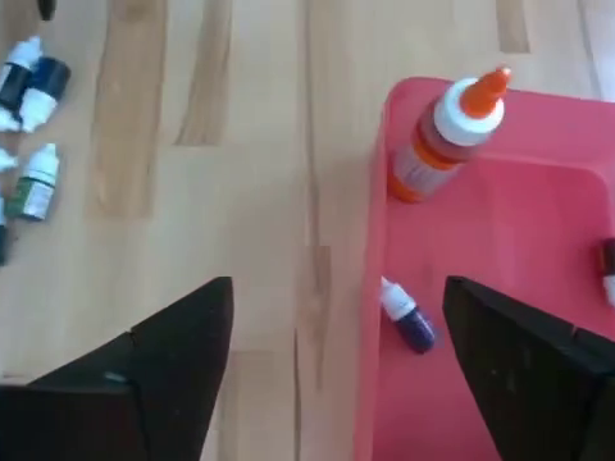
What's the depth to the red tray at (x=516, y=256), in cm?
27.1

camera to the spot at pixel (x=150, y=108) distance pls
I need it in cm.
27.5

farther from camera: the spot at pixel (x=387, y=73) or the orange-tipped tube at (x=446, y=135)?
spot at pixel (x=387, y=73)

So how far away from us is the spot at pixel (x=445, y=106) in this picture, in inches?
7.3

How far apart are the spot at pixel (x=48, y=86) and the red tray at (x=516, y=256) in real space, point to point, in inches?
12.5

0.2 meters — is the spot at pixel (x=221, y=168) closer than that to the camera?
no

